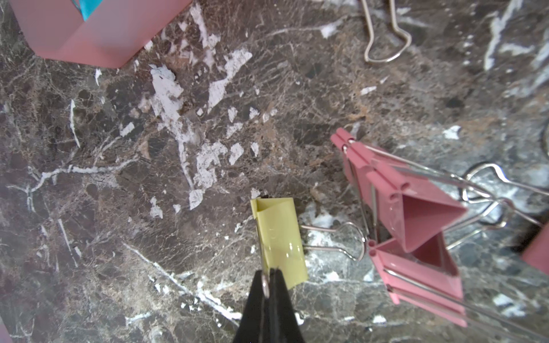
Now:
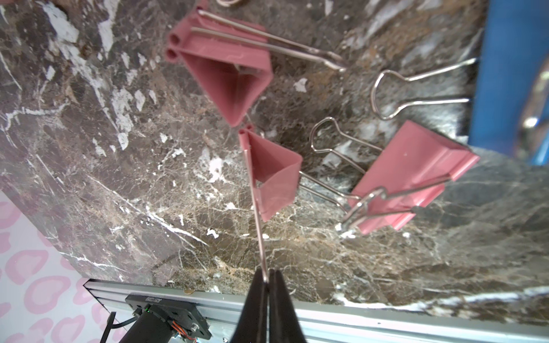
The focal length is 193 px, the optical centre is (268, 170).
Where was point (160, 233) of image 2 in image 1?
[208, 321]
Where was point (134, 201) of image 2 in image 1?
[182, 276]
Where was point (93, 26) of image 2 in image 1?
[204, 84]
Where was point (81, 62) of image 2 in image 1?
[173, 118]
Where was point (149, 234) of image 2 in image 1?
[189, 323]
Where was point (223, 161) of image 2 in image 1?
[333, 219]
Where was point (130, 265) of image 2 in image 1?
out of view
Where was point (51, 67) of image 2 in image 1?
[131, 123]
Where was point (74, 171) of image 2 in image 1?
[105, 238]
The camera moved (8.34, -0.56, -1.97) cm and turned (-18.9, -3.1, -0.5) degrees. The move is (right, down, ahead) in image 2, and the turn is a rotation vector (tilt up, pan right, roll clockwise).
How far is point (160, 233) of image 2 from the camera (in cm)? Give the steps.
Match in image 1: (208, 321)
Lens distortion: small, but non-square pixels can throw off triangulation
Depth ≈ 22.9 cm
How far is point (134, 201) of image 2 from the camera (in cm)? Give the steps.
Match in image 1: (182, 276)
Lens distortion: small, but non-square pixels can throw off triangulation
Depth ≈ 21.8 cm
